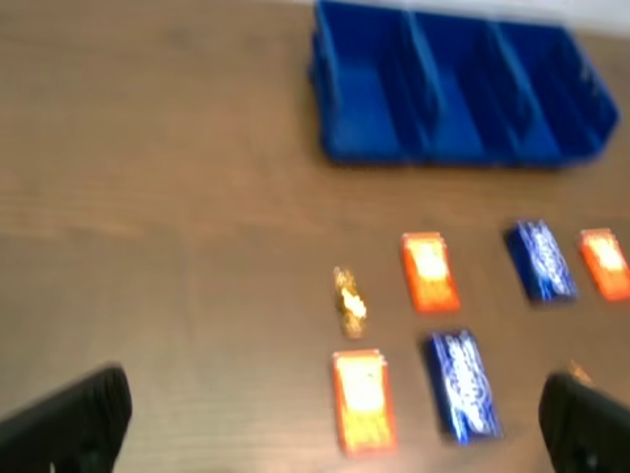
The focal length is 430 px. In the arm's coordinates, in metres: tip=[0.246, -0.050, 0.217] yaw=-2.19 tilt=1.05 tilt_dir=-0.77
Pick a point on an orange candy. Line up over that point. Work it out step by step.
Orange candy: at (361, 397)
Where the gripper would land: (253, 462)
Error right in the image ≈ 0.073 m
Error up in the image ≈ 0.048 m
Image right, in the arm's axes = (cos(yaw), sin(yaw)) = (cos(-2.19), sin(-2.19)) = (-0.580, -0.814)
Image up, in the arm's axes = (-sin(yaw), cos(yaw)) = (0.814, -0.580)
Move = error right * image right + error up * image up = 0.073 * (-0.580, -0.814) + 0.048 * (0.814, -0.580) = (-0.003, -0.087) m
New position = tip + move = (0.246, -0.050) + (-0.003, -0.087) = (0.243, -0.137) m
Length of the move = sqrt((-0.003)^2 + (-0.087)^2) = 0.087 m
Lined up before the move (within 0.02 m)? 0.087 >= 0.02, so no
